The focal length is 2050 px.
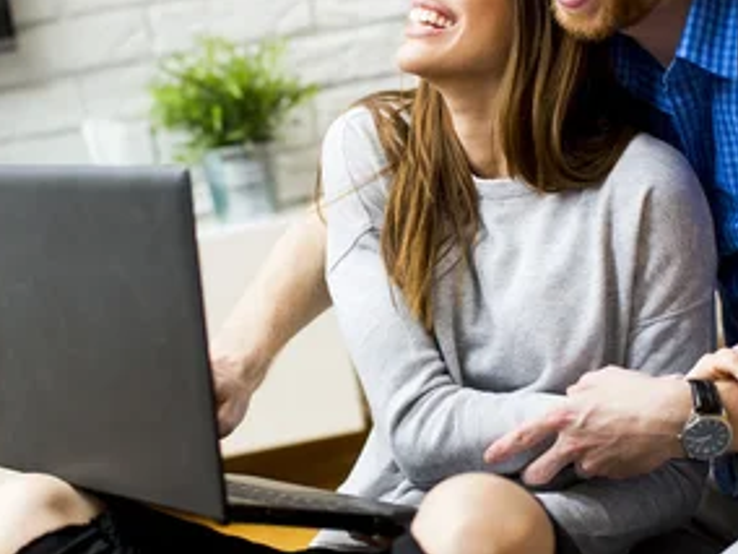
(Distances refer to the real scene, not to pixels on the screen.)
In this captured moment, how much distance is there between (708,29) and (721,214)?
19 centimetres

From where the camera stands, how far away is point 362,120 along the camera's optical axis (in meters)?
2.04

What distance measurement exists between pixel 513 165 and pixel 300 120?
172cm

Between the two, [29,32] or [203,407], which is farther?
[29,32]

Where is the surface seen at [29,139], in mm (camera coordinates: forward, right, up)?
(3620, -601, 244)

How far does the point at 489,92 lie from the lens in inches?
76.3

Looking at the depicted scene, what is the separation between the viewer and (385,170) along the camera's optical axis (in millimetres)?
1993

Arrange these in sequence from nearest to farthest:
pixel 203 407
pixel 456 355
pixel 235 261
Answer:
pixel 203 407 < pixel 456 355 < pixel 235 261

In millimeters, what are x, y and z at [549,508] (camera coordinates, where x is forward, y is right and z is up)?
(1806, 159, -203)

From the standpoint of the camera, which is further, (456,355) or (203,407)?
(456,355)

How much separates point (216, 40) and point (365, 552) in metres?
1.75

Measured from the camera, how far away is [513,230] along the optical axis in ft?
6.25

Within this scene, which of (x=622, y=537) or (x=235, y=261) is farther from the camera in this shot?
(x=235, y=261)

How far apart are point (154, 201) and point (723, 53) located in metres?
0.53

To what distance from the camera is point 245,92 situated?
3.41 meters

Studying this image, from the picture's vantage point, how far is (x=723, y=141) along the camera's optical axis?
1870mm

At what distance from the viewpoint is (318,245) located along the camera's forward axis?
2.09m

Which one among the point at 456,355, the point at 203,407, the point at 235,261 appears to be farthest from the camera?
the point at 235,261

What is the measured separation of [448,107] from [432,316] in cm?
21

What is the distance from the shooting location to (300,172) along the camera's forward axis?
3.66 metres

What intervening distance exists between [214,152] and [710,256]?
1660 mm

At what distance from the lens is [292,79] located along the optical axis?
3.62 m

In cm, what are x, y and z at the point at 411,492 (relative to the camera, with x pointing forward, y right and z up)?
(194, 4, -20)
